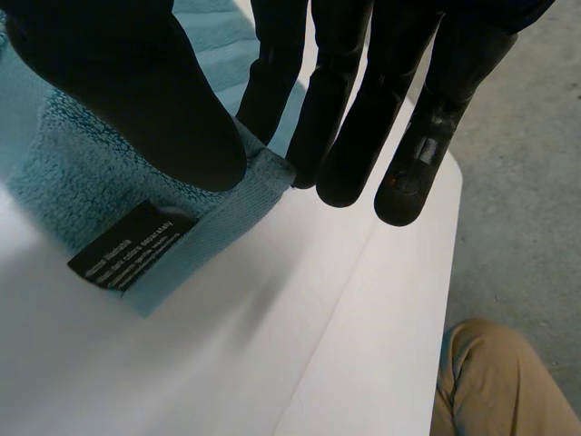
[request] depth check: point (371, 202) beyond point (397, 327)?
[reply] yep
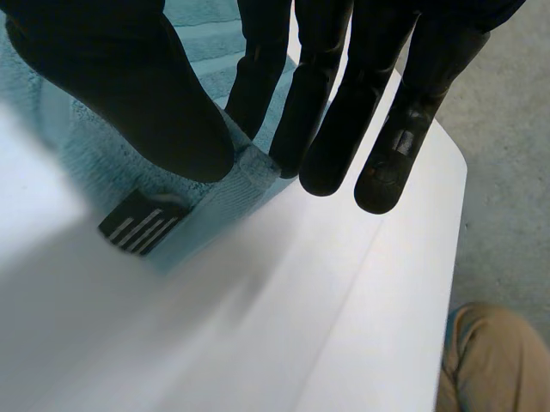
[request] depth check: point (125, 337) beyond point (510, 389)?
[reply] nope
